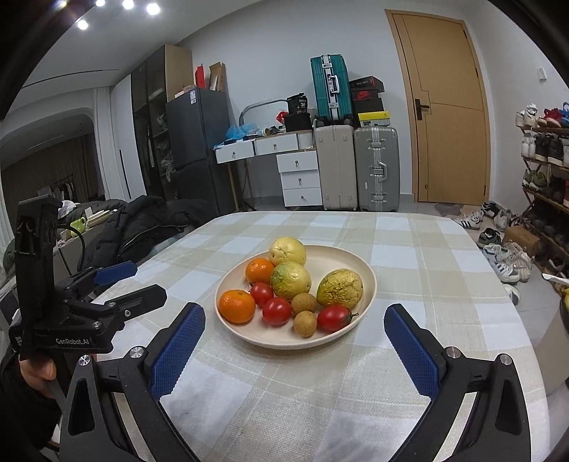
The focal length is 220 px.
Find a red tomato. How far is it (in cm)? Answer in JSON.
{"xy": [277, 310], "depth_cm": 21.6}
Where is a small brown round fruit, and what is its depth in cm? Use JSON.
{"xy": [305, 324], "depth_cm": 20.0}
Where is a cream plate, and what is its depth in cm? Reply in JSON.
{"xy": [323, 258], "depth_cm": 33.1}
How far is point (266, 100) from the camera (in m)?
1.927
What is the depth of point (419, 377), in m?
0.064
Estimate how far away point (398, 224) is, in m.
0.441
